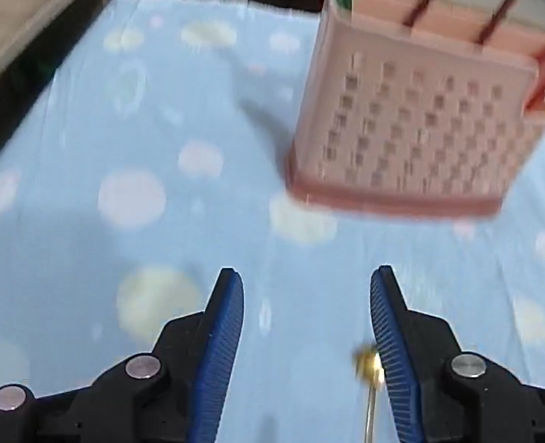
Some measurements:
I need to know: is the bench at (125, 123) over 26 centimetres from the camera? yes
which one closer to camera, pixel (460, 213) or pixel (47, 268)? pixel (47, 268)
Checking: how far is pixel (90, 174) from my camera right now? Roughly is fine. 33 centimetres
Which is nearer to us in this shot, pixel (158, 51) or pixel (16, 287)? pixel (16, 287)
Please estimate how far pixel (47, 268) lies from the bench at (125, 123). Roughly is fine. 14 centimetres
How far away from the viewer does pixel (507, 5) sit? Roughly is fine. 27 centimetres
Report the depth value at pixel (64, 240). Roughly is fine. 29 centimetres
